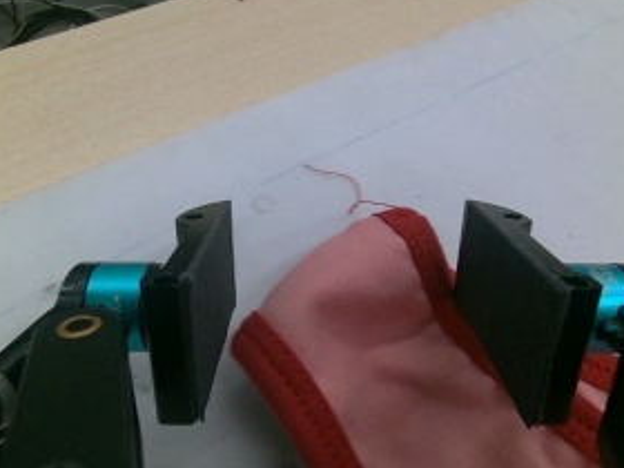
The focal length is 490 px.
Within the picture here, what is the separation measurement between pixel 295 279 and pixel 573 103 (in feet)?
0.393

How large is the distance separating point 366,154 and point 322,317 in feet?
0.215

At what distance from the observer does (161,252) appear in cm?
11.9

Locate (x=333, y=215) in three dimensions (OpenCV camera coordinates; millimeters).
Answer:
(6, -5, 128)

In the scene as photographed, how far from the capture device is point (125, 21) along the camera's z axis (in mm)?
194

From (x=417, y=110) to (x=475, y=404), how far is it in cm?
9.1

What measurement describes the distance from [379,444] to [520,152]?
0.097m

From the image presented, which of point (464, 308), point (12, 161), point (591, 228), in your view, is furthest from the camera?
point (12, 161)

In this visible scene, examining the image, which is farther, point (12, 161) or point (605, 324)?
point (12, 161)

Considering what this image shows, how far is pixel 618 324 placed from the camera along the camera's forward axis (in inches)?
2.84

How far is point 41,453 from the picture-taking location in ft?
0.151

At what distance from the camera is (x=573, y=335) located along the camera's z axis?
0.223ft

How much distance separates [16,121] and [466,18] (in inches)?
6.86

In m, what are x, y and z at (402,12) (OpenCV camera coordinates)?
(0.037, -0.092, 0.201)

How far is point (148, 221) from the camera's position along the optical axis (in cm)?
12.4

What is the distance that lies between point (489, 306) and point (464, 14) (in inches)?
6.17

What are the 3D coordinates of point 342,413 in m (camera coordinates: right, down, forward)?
(0.005, 0.032, 0.085)

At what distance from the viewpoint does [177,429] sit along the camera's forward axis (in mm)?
99

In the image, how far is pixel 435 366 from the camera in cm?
9.1

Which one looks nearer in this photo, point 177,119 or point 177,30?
point 177,119

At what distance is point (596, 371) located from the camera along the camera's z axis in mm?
98

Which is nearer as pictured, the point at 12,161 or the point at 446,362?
the point at 446,362

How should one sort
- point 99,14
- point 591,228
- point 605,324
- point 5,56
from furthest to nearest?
point 99,14
point 5,56
point 591,228
point 605,324
